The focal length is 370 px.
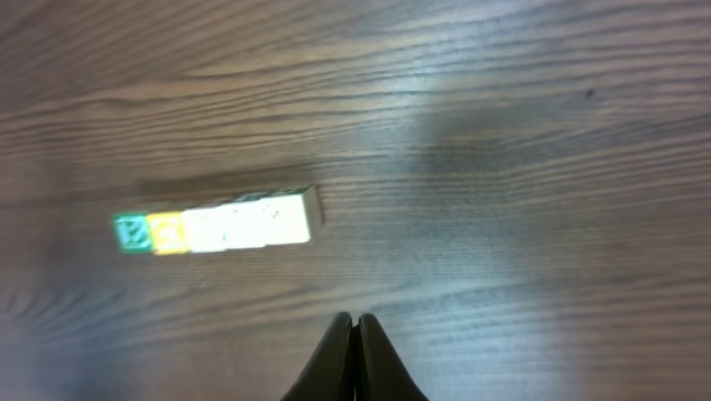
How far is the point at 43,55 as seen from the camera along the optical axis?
272mm

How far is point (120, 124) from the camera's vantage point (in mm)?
271

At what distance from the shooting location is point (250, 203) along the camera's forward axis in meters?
0.228

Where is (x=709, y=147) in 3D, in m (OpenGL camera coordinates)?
(0.183, 0.027, -0.188)

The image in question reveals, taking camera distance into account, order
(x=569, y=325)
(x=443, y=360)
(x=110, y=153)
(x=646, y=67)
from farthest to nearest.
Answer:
(x=110, y=153) → (x=443, y=360) → (x=569, y=325) → (x=646, y=67)

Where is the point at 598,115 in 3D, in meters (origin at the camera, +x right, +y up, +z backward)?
(0.131, 0.046, -0.196)

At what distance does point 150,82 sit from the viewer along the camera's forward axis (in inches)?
10.07

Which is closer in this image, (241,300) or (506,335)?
(506,335)

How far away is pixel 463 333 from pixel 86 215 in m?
0.317

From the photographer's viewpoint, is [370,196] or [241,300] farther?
[241,300]

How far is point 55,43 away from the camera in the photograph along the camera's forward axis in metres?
0.266

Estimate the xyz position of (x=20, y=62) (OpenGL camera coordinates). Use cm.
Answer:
(-25.9, 10.7, -27.8)

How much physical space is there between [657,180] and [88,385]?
20.18 inches

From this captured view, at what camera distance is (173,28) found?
240mm

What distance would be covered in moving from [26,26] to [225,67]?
168 mm

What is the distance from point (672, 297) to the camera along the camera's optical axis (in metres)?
0.211

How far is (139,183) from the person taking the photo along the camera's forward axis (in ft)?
0.926

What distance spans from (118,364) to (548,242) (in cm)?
39.3

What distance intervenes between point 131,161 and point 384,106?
200 millimetres

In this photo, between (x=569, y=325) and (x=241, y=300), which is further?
(x=241, y=300)

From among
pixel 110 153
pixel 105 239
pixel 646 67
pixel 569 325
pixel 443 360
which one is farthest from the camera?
pixel 105 239

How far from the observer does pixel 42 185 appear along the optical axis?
1.010 ft

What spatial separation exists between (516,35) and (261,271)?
0.749ft
